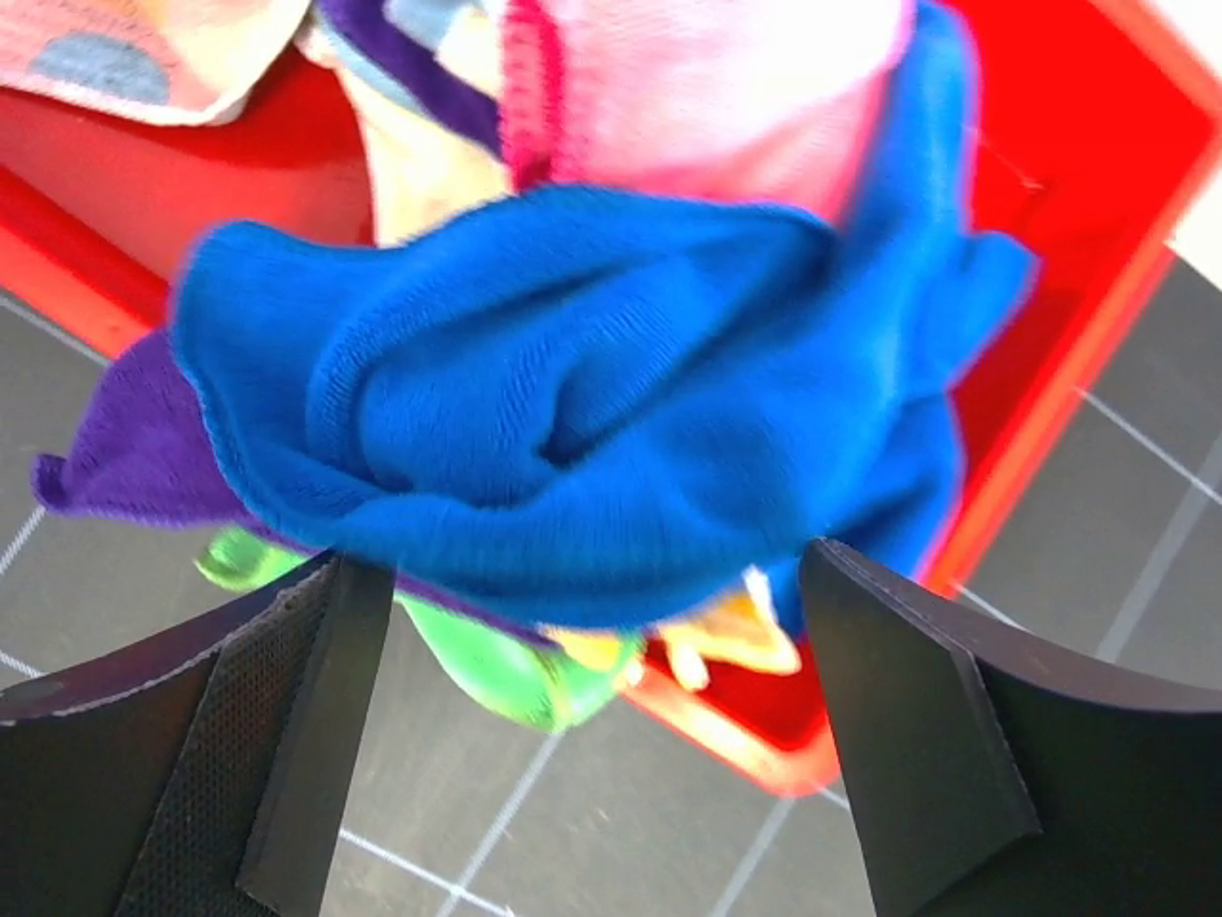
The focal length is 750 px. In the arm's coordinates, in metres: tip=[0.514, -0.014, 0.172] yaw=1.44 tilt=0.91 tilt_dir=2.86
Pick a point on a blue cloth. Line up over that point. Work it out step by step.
Blue cloth: pixel (575, 405)
Where the gripper would land: (595, 554)
Error right in the picture ≈ -0.005 m
Error up in the picture ≈ 0.030 m
Picture right, in the arm's axes = (cos(yaw), sin(yaw)) = (cos(1.44), sin(1.44)) = (0.130, 0.991)
Picture up, in the arm's axes = (-sin(yaw), cos(yaw)) = (-0.991, 0.130)
Move = error right × picture right + error up × picture up = -0.005 × (0.130, 0.991) + 0.030 × (-0.991, 0.130) = (-0.030, -0.001) m
Target = tip + move = (0.514, -0.014) + (-0.030, -0.001) = (0.484, -0.015) m
Distance to move = √((-0.030)² + (-0.001)²) = 0.030 m
Lined up to begin with (within 0.02 m)? 0.030 ≥ 0.02, so no
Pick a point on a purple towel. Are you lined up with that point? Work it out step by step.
Purple towel: pixel (138, 467)
Where the gripper would land: (595, 554)
Error right in the picture ≈ -0.110 m
Error up in the picture ≈ 0.018 m
Picture right, in the arm's axes = (cos(yaw), sin(yaw)) = (cos(1.44), sin(1.44)) = (0.130, 0.991)
Picture up, in the arm's axes = (-sin(yaw), cos(yaw)) = (-0.991, 0.130)
Move = error right × picture right + error up × picture up = -0.110 × (0.130, 0.991) + 0.018 × (-0.991, 0.130) = (-0.032, -0.107) m
Target = tip + move = (0.514, -0.014) + (-0.032, -0.107) = (0.482, -0.121) m
Distance to move = √((-0.032)² + (-0.107)²) = 0.112 m
Lined up (within 0.02 m)? 0.112 ≥ 0.02, so no
